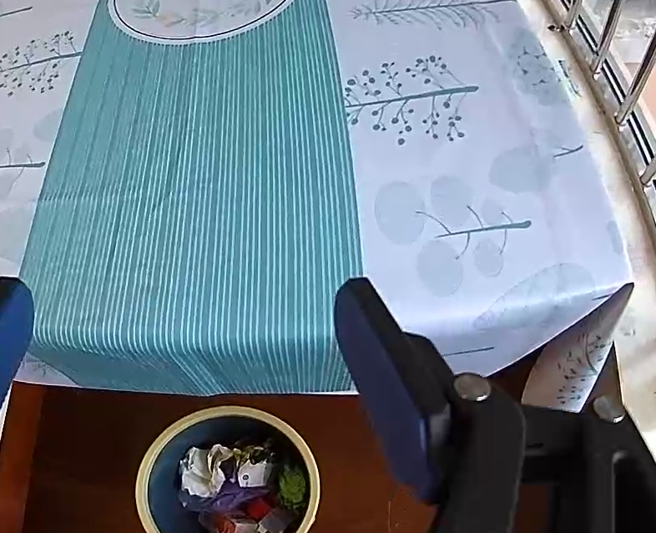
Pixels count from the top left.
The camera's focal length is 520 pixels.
### In this picture, how far from the camera is the spot at pixel x=415, y=2?
(a) 416 mm (b) 235 mm
a

### Quick check: how far is the spot at pixel x=125, y=417 from the spot at pixel x=386, y=231?
(a) 364 mm (b) 1670 mm (c) 780 mm
c

### Any idea how far the spot at pixel x=437, y=468 is from the spot at pixel x=506, y=208?
(a) 279 mm (b) 469 mm (c) 165 mm
a

### Determine the distance from the spot at pixel x=94, y=257 to the spot at pixel x=125, y=266.
(a) 25 mm (b) 14 mm
a

